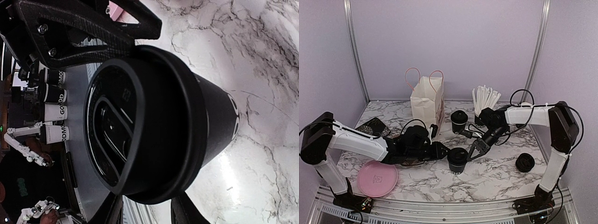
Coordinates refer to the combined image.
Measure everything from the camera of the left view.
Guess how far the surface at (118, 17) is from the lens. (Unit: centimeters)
Around 30.9 centimetres
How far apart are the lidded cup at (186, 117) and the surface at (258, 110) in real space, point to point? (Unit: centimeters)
Around 11.0 centimetres
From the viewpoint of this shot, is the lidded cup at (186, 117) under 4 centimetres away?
No
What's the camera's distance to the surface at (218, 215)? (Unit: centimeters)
Around 14.5 centimetres
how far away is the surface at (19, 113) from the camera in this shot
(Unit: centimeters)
Around 259.7 centimetres
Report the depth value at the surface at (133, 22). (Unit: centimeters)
Around 27.0 centimetres
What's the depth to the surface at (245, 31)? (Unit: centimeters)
Around 12.7 centimetres
